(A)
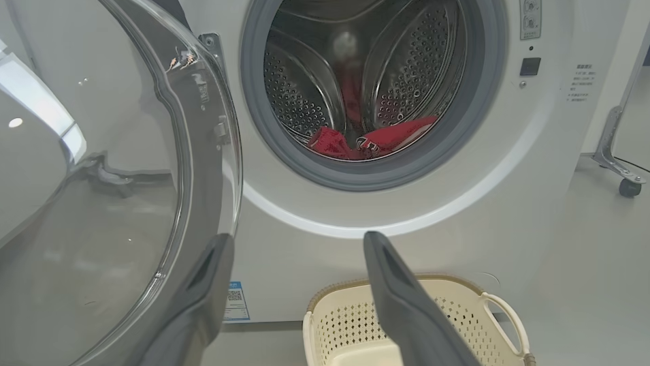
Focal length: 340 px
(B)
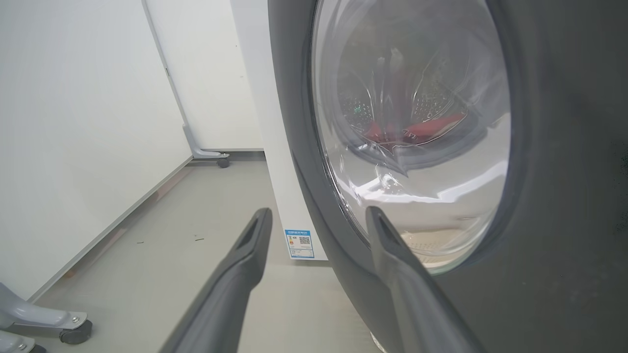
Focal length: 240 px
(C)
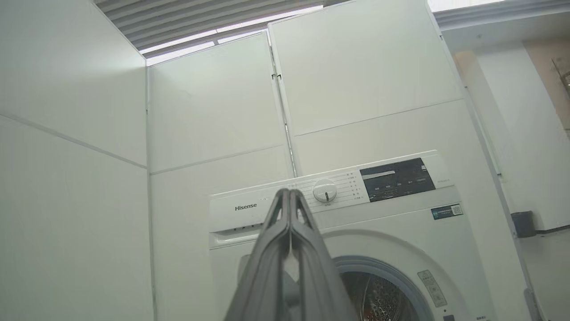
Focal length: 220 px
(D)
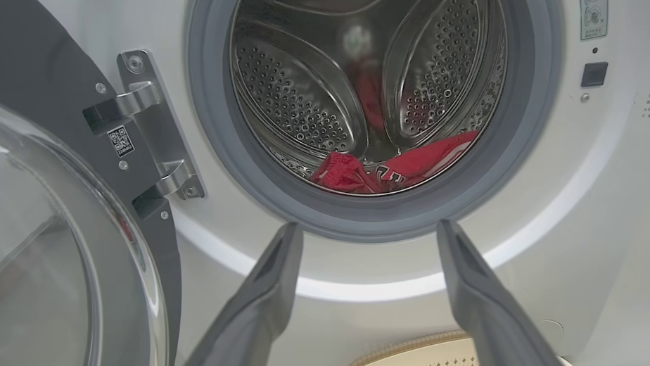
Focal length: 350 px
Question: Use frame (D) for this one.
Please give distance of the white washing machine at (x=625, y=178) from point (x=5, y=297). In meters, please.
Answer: 0.470 m

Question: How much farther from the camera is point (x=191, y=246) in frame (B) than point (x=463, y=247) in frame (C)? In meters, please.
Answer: 0.340 m

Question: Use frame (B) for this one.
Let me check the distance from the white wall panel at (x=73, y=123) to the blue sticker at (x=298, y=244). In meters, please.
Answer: 0.765 m

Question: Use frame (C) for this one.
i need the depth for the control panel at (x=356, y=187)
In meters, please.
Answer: 0.443 m

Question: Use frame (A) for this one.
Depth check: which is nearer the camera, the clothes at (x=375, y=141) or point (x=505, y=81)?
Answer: point (x=505, y=81)

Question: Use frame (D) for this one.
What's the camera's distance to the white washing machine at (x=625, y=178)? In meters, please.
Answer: 0.306 m

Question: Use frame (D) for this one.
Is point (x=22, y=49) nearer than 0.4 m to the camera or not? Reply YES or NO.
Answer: YES

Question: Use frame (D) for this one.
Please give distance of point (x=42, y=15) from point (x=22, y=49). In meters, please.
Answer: 0.027 m

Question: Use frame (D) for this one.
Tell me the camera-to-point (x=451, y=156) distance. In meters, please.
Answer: 0.389 m

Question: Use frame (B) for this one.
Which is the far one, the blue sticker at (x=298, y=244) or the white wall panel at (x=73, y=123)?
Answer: the white wall panel

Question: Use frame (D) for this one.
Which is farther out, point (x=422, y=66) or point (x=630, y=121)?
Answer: point (x=422, y=66)

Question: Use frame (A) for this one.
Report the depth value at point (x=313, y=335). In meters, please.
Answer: 0.478 m

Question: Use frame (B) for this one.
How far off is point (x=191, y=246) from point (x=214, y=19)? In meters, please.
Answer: 0.796 m

